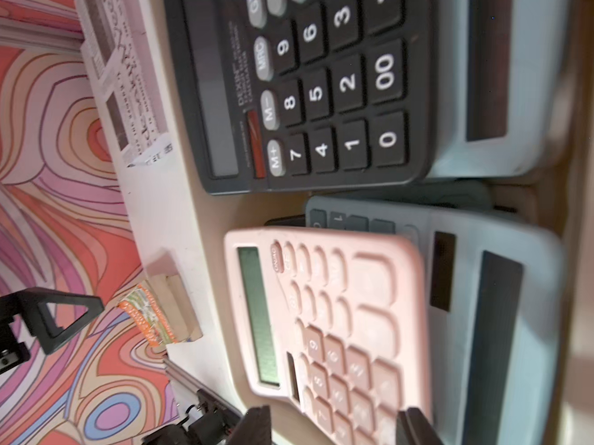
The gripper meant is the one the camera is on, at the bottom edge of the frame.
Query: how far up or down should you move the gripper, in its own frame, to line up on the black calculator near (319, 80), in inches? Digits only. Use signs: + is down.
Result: -3.7
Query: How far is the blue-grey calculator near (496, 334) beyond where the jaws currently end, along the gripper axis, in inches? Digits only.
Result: 1.3
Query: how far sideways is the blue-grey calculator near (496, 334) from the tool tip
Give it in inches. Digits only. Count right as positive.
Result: +2.5
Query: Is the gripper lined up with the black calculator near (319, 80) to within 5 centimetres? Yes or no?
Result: no
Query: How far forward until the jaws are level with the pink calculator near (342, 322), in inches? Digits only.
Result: 2.6
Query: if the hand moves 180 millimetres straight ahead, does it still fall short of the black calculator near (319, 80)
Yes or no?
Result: no
